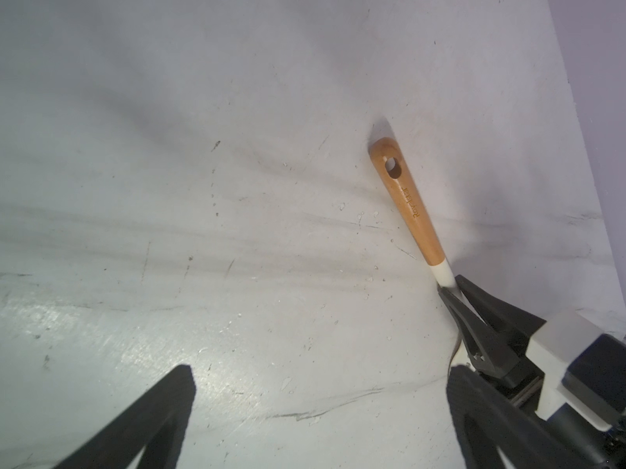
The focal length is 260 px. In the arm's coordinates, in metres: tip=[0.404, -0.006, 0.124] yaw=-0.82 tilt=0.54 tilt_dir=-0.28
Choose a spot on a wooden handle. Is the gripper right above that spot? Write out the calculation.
Wooden handle: pixel (386, 157)
Going straight down, the gripper lands at: (257, 278)
Gap right in the picture: about 0.094 m
Gap up in the picture: about 0.079 m
Picture right, in the arm's axes = (cos(yaw), sin(yaw)) = (cos(-0.82), sin(-0.82)) = (0.682, -0.731)
Picture up, in the arm's axes = (-sin(yaw), cos(yaw)) = (0.731, 0.682)
Move = gap right * picture right + gap up * picture up = 0.094 * (0.682, -0.731) + 0.079 * (0.731, 0.682) = (0.122, -0.015) m
Goal = tip + move = (0.404, -0.006) + (0.122, -0.015) = (0.526, -0.021) m
Length of the move = sqrt(0.122^2 + (-0.015)^2) = 0.123 m
Lined up (within 0.02 m)? 0.123 >= 0.02, so no
